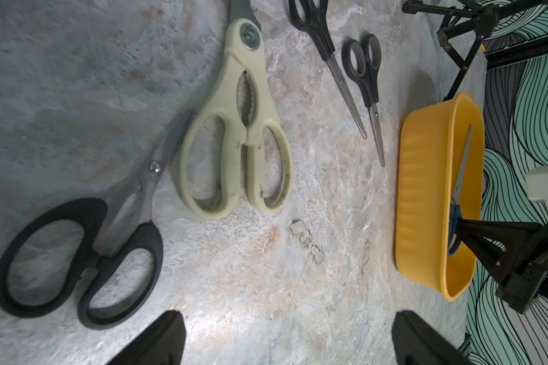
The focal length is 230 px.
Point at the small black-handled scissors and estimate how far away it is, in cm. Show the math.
Pixel: (94, 212)
Opposite edges: (87, 197), (152, 289)
Apparent size = sqrt((152 - 87)**2 + (289 - 197)**2) = 113 px
Physical size ~ 5.4 cm
Distance = focal length * physical size / apparent size = 230 * 5.4 / 113 = 11.0 cm
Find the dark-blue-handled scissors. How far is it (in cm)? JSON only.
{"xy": [312, 25], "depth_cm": 19.1}
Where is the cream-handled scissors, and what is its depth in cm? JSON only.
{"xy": [243, 45], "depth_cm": 14.8}
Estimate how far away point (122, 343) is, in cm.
12.4
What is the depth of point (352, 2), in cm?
23.6
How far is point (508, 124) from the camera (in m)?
0.625
